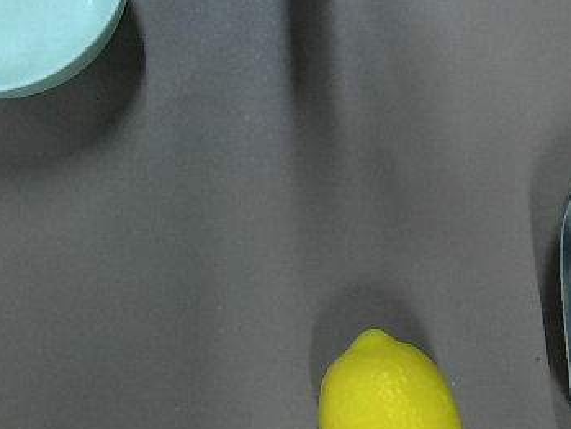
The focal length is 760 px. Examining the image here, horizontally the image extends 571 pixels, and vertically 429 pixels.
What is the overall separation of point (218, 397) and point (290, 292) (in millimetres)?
64

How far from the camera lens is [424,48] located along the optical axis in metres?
0.41

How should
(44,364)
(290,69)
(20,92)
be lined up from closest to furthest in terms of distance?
(20,92) < (44,364) < (290,69)

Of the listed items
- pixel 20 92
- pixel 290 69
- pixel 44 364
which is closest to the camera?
pixel 20 92

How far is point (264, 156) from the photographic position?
0.40 meters

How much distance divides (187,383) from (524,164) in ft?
0.69

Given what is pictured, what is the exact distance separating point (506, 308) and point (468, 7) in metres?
0.17

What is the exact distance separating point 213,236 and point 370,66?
0.12m

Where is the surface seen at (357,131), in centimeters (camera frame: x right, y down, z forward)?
(3.9, -4.4, 40.4)

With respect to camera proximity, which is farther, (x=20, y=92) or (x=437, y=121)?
(x=437, y=121)

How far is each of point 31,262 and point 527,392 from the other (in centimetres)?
26.2

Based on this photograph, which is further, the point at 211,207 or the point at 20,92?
the point at 211,207

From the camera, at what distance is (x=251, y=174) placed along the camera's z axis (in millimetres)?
400

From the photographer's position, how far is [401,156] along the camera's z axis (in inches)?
15.82

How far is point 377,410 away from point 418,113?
164 mm

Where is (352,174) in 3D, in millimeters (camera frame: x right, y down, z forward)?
(36, -21, 400)

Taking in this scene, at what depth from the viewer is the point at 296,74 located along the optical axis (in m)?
0.41

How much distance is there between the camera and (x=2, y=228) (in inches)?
15.57

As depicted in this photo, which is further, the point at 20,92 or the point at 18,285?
the point at 18,285

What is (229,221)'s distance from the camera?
0.40m

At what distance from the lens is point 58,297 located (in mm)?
390

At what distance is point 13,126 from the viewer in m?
0.40

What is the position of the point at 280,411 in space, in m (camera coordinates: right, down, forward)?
(-0.002, 0.100, 0.380)
